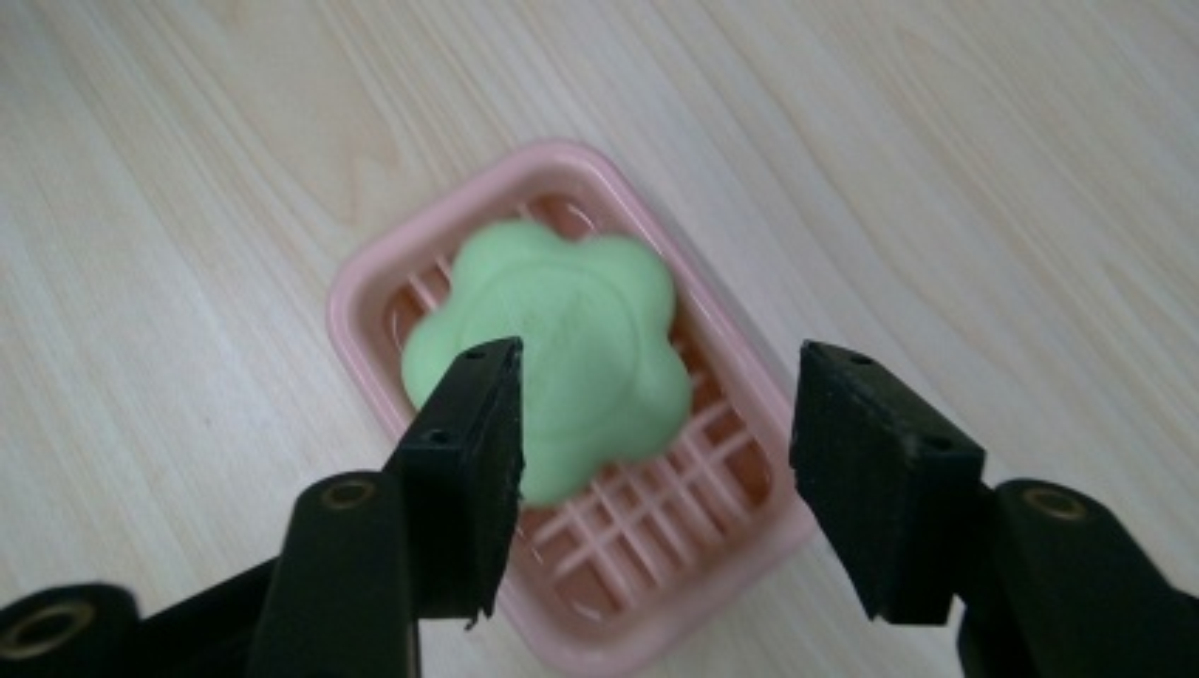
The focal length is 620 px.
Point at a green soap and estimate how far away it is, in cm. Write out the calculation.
Position in the image: (572, 295)
Endpoints: (455, 259), (666, 443)
Size in pixels = sqrt((666 - 455)^2 + (443 - 259)^2) = 280 px
Physical size ≈ 6.3 cm
Distance from the camera = focal length * physical size / size in pixels = 620 * 6.3 / 280 = 13.9 cm
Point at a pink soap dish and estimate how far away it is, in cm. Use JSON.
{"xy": [637, 557], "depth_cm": 16.2}
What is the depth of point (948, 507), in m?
0.069
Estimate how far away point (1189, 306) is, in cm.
19.0
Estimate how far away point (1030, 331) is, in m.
0.188
